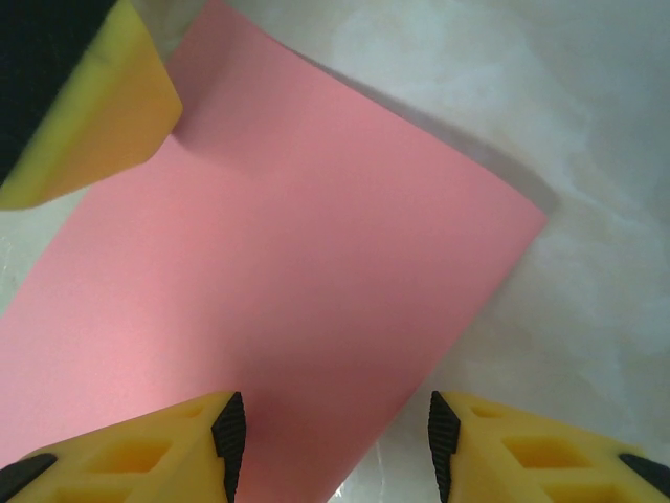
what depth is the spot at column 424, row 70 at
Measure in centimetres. The spot at column 424, row 70 sits about 9.7cm away.
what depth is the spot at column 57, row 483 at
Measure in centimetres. The spot at column 57, row 483 sits about 5.7cm away.
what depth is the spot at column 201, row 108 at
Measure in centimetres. The spot at column 201, row 108 sits about 10.1cm away.
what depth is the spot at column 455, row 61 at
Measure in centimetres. The spot at column 455, row 61 sits about 9.6cm away.
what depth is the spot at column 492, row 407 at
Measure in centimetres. The spot at column 492, row 407 sits about 8.0cm away.
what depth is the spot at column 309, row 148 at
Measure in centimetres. The spot at column 309, row 148 sits about 10.0cm away.
